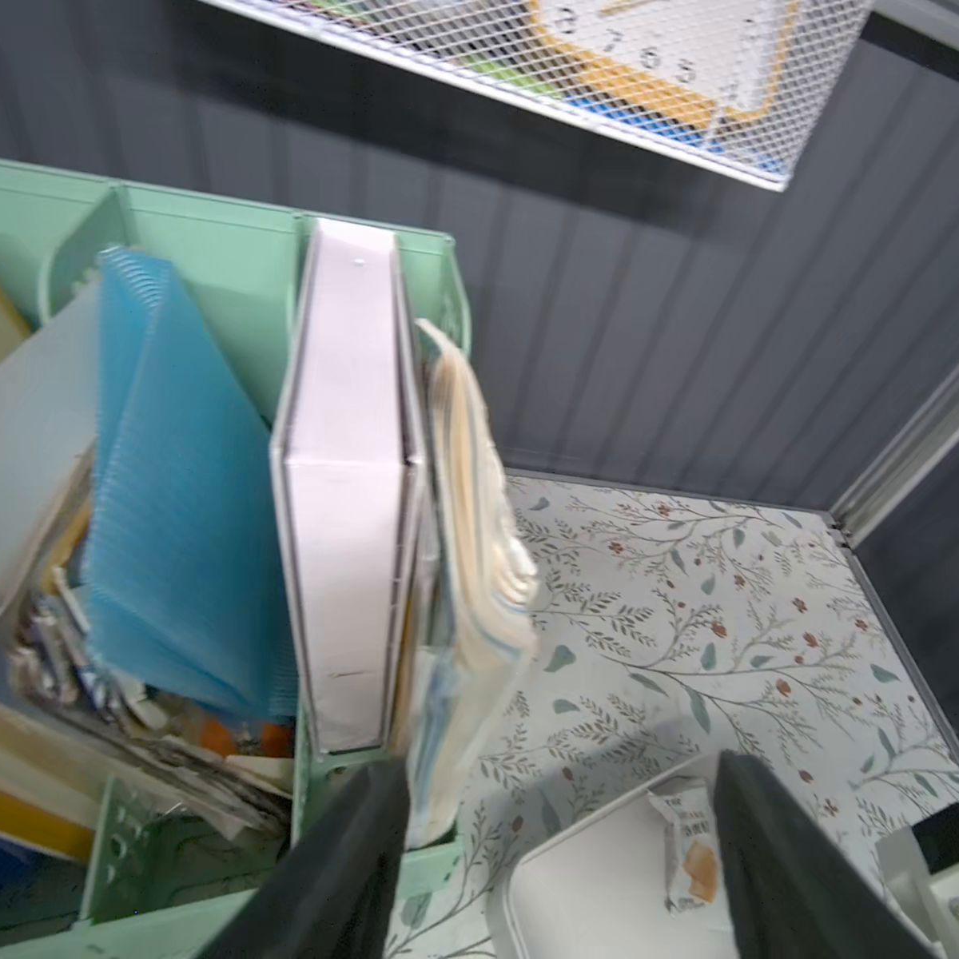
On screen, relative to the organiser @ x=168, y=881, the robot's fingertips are higher.
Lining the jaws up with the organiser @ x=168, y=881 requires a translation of 215 millimeters to the left and 236 millimeters down.
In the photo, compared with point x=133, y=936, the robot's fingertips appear higher.
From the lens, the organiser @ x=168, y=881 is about 300 millimeters away.
